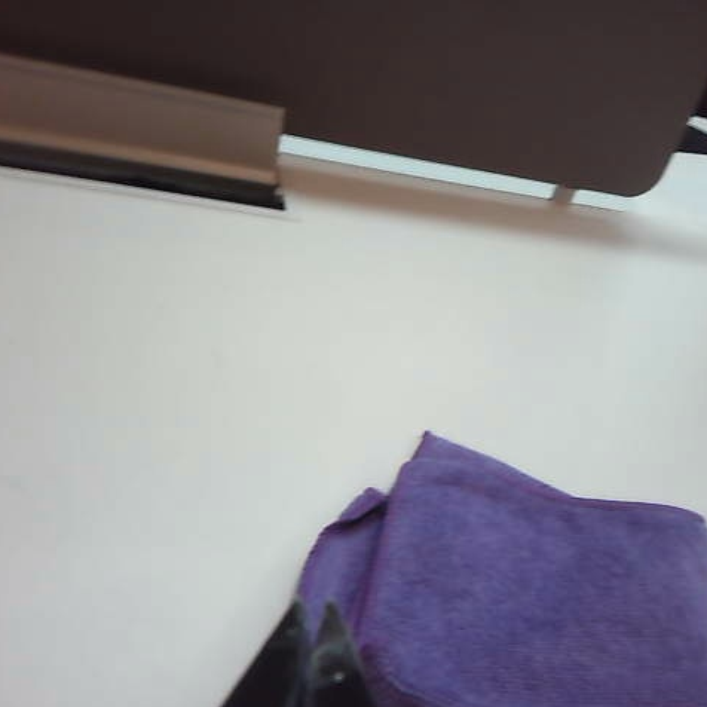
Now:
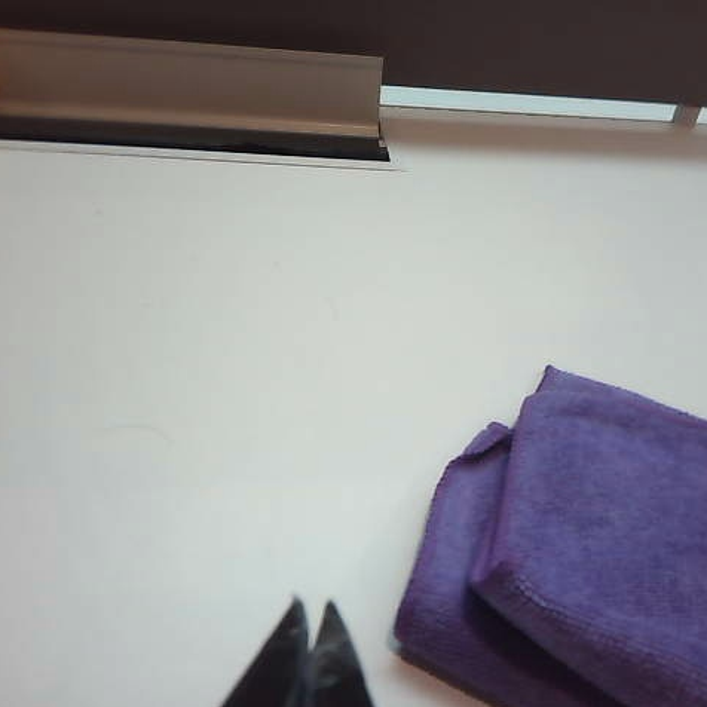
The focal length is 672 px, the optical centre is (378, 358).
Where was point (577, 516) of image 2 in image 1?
[442, 589]
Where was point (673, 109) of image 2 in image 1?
[553, 188]
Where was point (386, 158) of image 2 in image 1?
[281, 206]
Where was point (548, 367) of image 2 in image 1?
[426, 433]
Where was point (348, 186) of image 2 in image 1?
[241, 232]
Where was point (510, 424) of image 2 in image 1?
[385, 490]
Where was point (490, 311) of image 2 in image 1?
[374, 372]
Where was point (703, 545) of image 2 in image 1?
[556, 620]
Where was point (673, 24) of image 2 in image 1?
[556, 113]
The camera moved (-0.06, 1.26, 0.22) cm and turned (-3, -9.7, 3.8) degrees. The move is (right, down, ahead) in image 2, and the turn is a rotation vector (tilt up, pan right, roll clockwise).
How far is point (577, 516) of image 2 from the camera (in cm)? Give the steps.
In image 1: (442, 589)
Lens distortion: small
With the camera's turn undone = (442, 589) rotated by (3, 9.7, -3.8) degrees = (572, 549)
Shift in y = 549 − 516 = 33 px
Pixels from centre = 549 − 358 = 191 px
Depth = (focal length × move down − pixels from centre × move ahead) / shift = (672 × 1.26 − 191 × 0.22) / 33 = (846.72 − 42.02) / 33 = 804.7 / 33 = 24.4 cm
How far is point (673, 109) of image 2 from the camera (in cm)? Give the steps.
In image 1: (553, 188)
Lens distortion: small
With the camera's turn undone = (553, 188) rotated by (3, 9.7, -3.8) degrees = (671, 122)
Shift in y = 122 − 109 = 13 px
Pixels from centre = 122 − 358 = -236 px
Depth = (focal length × move down − pixels from centre × move ahead) / shift = (672 × 1.26 − (-236) × 0.22) / 13 = (846.72 − (-51.92)) / 13 = 898.64 / 13 = 69.1 cm
